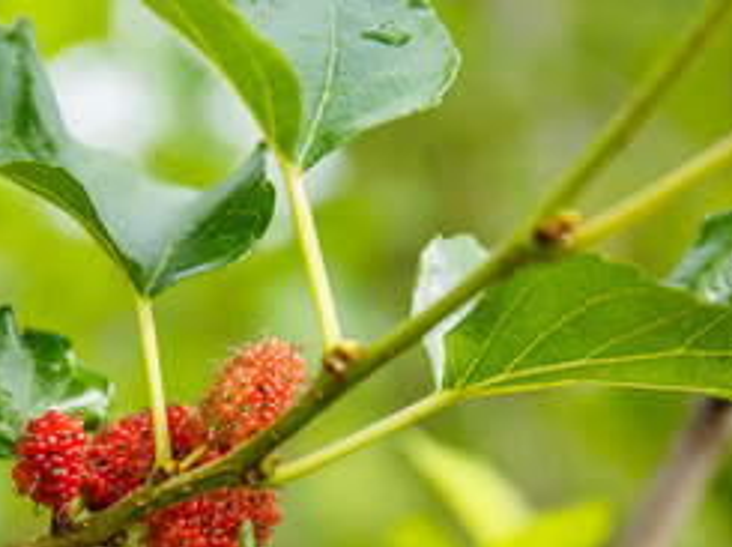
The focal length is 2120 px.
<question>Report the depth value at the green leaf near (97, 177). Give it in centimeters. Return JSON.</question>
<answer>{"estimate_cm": 33.3}</answer>
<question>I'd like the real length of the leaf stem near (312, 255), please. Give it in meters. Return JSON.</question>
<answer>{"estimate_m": 0.026}</answer>
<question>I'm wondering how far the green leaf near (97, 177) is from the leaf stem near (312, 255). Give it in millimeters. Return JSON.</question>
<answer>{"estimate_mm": 60}</answer>
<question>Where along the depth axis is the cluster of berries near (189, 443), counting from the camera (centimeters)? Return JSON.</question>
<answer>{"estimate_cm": 29.6}</answer>
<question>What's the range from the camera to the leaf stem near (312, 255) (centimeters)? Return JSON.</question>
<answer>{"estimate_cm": 28.4}</answer>
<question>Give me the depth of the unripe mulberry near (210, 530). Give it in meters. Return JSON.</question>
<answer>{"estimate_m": 0.290}</answer>
